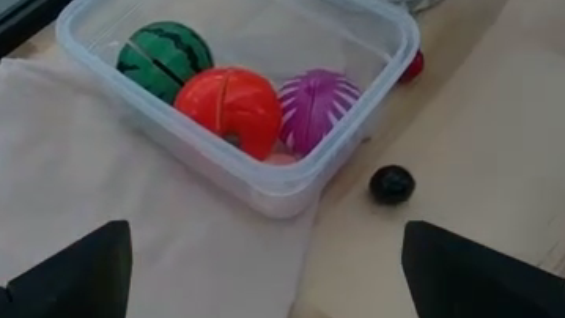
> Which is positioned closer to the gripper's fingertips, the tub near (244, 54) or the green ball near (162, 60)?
green ball
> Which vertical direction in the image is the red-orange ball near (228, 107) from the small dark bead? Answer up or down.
up
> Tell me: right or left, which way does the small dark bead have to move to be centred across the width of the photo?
left
